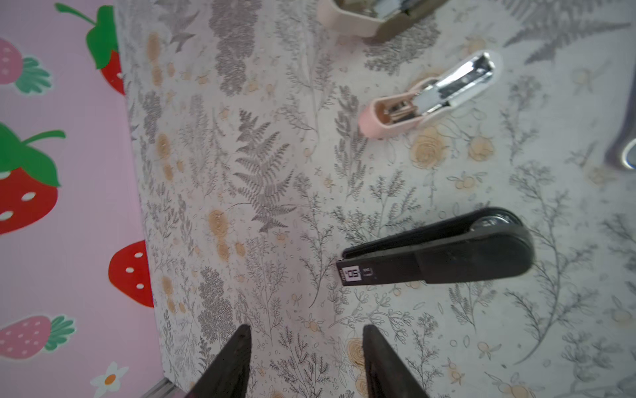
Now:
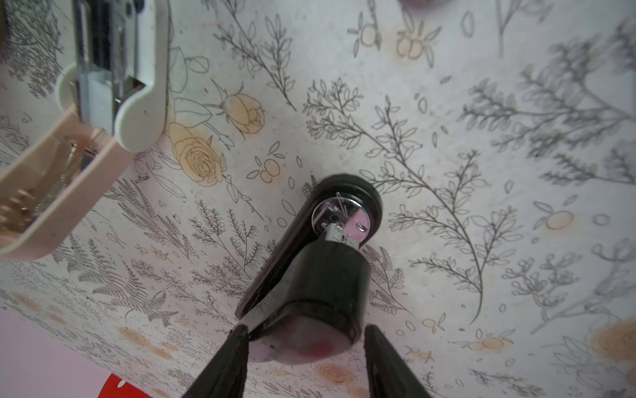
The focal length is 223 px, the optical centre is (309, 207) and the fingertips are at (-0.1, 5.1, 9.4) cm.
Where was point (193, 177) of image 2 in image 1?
[412, 157]
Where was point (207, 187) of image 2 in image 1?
[414, 167]
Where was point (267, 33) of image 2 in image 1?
[529, 127]
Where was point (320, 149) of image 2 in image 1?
[508, 191]
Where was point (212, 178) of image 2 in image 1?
[423, 165]
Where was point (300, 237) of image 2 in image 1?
[452, 228]
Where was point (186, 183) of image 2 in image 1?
[403, 157]
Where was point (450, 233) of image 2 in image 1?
[548, 285]
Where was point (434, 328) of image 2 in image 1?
[483, 353]
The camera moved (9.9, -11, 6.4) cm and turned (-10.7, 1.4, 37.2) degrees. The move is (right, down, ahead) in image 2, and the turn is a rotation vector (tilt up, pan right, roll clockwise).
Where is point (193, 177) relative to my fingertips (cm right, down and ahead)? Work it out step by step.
Match in image 1: (412, 157)
Lens distortion: small
Without the rotation = (412, 157) rotated by (10.7, -1.4, -37.2) degrees = (346, 58)
Shift in x = 346 - 193 = 153 px
Pixels from centre = 346 - 309 = 37 px
Depth = (focal length × move right - pixels from centre × move ahead) / shift = (223 × 9.9 - 37 × 6.4) / 153 = (2207.7 - 236.8) / 153 = 1970.9 / 153 = 12.9 cm
Right of the camera = (x - centre x) × depth / focal length = (193 - 309) × 12.9 / 223 = -6.7 cm
Down from the camera = (y - centre y) × depth / focal length = (177 - 207) × 12.9 / 223 = -1.7 cm
From the fingertips = (right, down, depth) - fingertips = (-6.7, -1.7, 12.9) - (-0.1, 5.1, 9.4) = (-6.6, -6.8, 3.5) cm
Between the fingers? no
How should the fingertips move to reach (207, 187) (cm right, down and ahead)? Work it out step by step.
Match in image 1: (414, 167)
Lens distortion: small
Without the rotation = (414, 167) rotated by (10.7, -1.4, -37.2) degrees = (354, 66)
Shift in x = 354 - 207 = 147 px
Pixels from centre = 354 - 309 = 45 px
Depth = (focal length × move right - pixels from centre × move ahead) / shift = (223 × 9.9 - 45 × 6.4) / 147 = (2207.7 - 288) / 147 = 1919.7 / 147 = 13.1 cm
Right of the camera = (x - centre x) × depth / focal length = (207 - 309) × 13.1 / 223 = -6.0 cm
Down from the camera = (y - centre y) × depth / focal length = (187 - 207) × 13.1 / 223 = -1.2 cm
From the fingertips = (right, down, depth) - fingertips = (-6.0, -1.2, 13.1) - (-0.1, 5.1, 9.4) = (-5.9, -6.3, 3.7) cm
Between the fingers? no
